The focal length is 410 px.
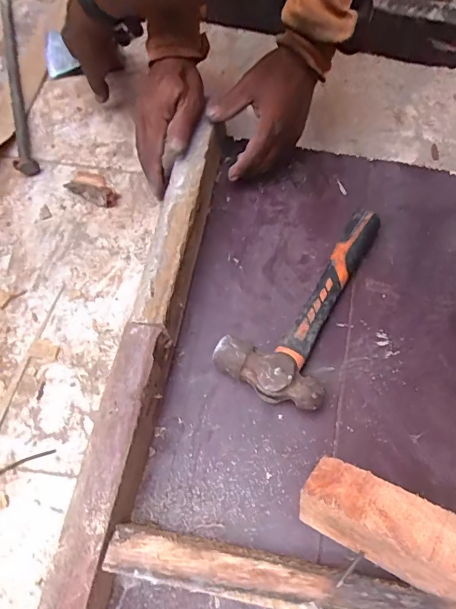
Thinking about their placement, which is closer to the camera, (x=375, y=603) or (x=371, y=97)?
(x=375, y=603)

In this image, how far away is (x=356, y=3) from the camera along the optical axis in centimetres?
48.2

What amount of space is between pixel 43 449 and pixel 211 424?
182 millimetres

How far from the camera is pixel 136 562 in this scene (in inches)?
12.30

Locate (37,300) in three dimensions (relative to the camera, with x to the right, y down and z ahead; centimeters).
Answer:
(-22.3, 0.3, 52.2)

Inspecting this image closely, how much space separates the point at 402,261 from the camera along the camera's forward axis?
490mm

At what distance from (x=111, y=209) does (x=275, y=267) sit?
0.23m

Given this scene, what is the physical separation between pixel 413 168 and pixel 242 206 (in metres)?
0.24

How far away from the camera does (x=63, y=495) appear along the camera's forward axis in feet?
1.35

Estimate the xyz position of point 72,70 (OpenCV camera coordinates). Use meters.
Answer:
(-0.212, -0.313, 0.678)

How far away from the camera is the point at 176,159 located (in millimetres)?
502

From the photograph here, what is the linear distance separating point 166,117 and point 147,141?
3.6 centimetres

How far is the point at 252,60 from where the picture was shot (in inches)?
27.90

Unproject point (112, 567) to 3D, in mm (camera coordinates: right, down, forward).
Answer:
(-94, 213, 309)

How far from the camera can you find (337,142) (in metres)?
0.61

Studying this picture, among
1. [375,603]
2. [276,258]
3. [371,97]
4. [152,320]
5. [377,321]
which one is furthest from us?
[371,97]

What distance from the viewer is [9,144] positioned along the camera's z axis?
0.63 metres

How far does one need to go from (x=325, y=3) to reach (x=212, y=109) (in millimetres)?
146

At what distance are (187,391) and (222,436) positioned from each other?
6.2 cm

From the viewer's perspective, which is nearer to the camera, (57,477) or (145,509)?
(145,509)

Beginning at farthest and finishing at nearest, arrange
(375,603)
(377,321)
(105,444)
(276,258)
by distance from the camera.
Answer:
(276,258) → (377,321) → (105,444) → (375,603)

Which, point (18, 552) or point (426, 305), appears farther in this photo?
point (426, 305)

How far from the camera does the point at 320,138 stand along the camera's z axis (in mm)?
607
